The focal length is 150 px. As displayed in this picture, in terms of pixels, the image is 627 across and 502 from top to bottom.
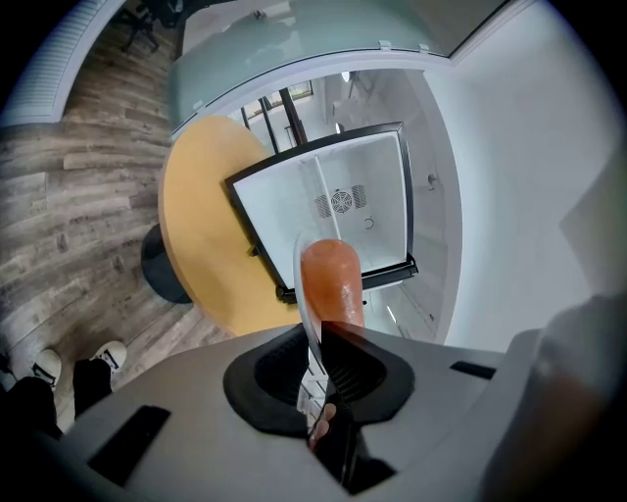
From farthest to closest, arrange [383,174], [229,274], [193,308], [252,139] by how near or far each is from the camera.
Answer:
1. [193,308]
2. [252,139]
3. [383,174]
4. [229,274]

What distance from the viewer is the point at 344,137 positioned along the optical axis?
0.28 metres

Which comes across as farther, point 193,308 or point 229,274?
point 193,308

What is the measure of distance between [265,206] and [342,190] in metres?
0.29

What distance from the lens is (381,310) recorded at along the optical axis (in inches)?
211.80

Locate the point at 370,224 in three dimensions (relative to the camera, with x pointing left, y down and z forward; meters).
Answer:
(-0.240, -0.113, 0.602)

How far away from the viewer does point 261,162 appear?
31.1 cm

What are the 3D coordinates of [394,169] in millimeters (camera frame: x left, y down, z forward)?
(-208, -213, 331)

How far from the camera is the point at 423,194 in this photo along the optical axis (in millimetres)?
2524

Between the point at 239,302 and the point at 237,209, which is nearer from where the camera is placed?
the point at 239,302

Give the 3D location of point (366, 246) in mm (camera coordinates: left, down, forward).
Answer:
(-207, -15, 565)

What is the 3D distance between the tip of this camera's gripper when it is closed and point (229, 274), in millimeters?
296

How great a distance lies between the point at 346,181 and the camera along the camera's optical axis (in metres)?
0.52

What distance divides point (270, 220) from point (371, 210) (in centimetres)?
39.7

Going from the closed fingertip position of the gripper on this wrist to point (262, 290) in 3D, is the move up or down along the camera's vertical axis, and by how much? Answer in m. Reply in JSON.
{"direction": "down", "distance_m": 0.072}

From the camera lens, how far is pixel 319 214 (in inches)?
23.01

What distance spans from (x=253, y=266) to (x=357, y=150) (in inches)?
20.60

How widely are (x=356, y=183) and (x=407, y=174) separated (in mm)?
232

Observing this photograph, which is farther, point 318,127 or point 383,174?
point 318,127

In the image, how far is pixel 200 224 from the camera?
0.868 ft

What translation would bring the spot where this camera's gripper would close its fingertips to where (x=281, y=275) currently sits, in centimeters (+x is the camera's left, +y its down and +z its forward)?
(11.9, 3.0, 38.0)

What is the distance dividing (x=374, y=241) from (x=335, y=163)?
338 millimetres

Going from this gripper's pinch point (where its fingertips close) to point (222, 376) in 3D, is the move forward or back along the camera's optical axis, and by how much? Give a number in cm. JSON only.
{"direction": "back", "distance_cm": 6.5}

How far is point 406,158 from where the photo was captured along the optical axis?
292 mm

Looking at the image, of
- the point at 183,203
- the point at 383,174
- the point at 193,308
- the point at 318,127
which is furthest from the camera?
the point at 318,127

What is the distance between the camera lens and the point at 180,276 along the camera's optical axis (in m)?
0.21

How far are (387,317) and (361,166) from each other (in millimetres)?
6305
